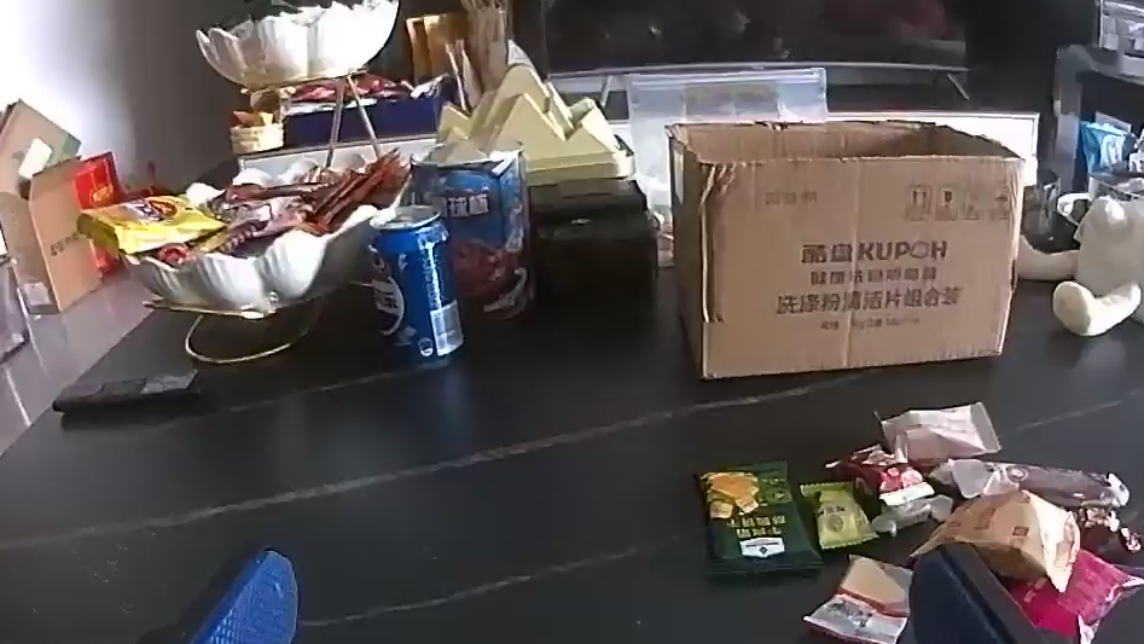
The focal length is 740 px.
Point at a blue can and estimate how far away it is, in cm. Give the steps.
Pixel: (419, 319)
Edges: (373, 290), (451, 278)
Apparent size = √((451 - 373)² + (290 - 278)²) = 79 px
True size ≈ 5.8 cm
Depth = focal length · true size / apparent size = 740 · 5.8 / 79 = 54.3 cm
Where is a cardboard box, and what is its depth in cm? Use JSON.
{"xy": [829, 243], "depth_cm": 45.6}
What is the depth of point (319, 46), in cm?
58.3
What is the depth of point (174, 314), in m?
0.682
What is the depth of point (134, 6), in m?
2.450
